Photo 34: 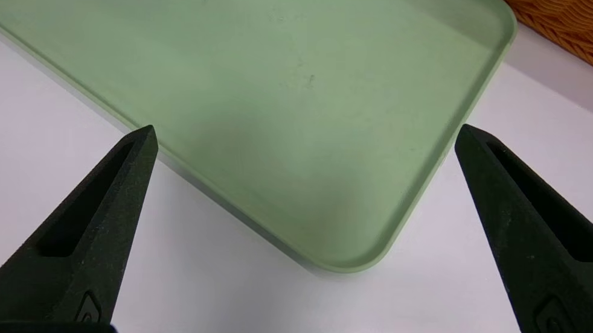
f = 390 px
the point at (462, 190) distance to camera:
27.6 cm
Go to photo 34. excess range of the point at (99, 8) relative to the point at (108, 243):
21.9 cm
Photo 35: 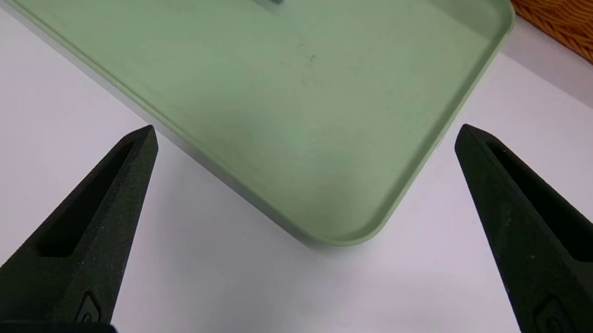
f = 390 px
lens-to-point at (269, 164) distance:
26.1 cm
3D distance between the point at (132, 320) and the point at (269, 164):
12.3 cm
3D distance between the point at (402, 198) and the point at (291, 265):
8.4 cm
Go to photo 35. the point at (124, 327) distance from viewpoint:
21.5 cm
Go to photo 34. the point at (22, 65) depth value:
27.8 cm
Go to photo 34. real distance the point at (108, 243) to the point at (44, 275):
1.6 cm
